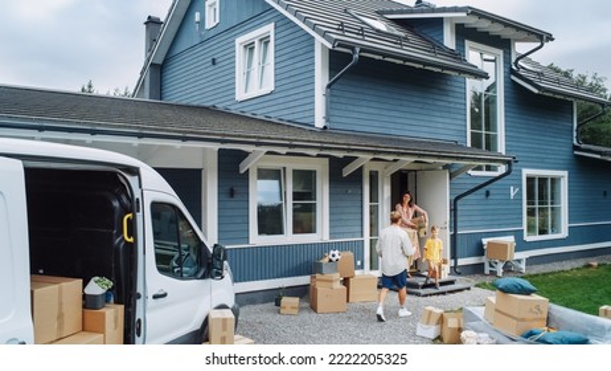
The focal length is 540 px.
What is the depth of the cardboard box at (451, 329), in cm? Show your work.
Opposite edges: (452, 311), (450, 344)
Actual size ≈ 35.8 cm
Apparent size = √((452 − 450)² + (344 − 311)²) = 33 px
Distance = focal length × actual size ÷ apparent size = 540 × 35.8 ÷ 33 = 585.8 cm
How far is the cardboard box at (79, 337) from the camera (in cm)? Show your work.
Opposite edges: (49, 343), (104, 343)
Actual size ≈ 33.9 cm
Apparent size = 104 − 49 = 55 px
Distance = focal length × actual size ÷ apparent size = 540 × 33.9 ÷ 55 = 332.8 cm
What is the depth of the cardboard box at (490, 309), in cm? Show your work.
Opposite edges: (493, 296), (490, 323)
Actual size ≈ 28.6 cm
Apparent size = √((493 − 490)² + (323 − 296)²) = 27 px
Distance = focal length × actual size ÷ apparent size = 540 × 28.6 ÷ 27 = 572.0 cm
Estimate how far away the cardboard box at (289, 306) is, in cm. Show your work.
Opposite edges: (279, 306), (299, 306)
Actual size ≈ 27.0 cm
Apparent size = 299 − 279 = 20 px
Distance = focal length × actual size ÷ apparent size = 540 × 27.0 ÷ 20 = 729.0 cm
